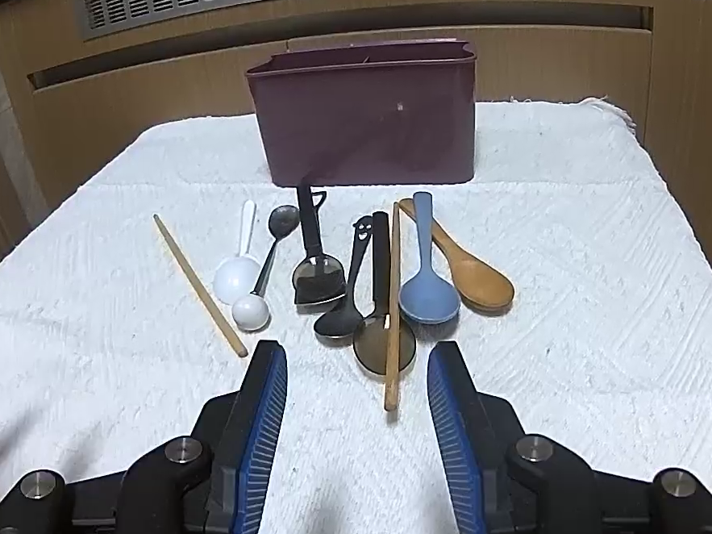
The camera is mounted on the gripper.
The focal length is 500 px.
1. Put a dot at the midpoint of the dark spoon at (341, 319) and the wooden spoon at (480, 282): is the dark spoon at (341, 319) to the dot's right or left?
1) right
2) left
2) left
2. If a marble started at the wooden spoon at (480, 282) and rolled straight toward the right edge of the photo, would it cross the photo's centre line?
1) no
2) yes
1) no
